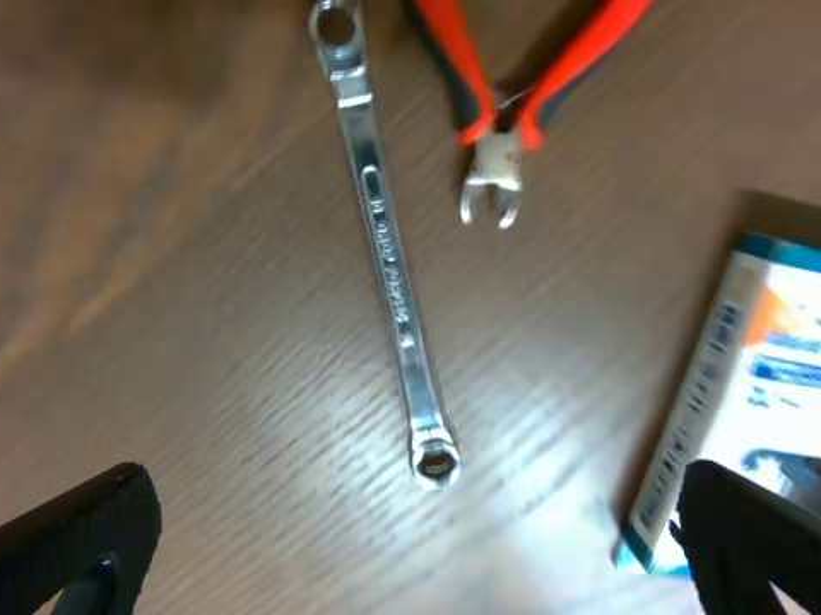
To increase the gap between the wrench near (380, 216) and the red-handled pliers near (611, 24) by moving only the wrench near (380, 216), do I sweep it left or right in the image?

left

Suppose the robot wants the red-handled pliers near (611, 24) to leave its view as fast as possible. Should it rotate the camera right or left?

left

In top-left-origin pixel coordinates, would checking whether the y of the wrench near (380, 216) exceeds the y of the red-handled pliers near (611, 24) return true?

yes

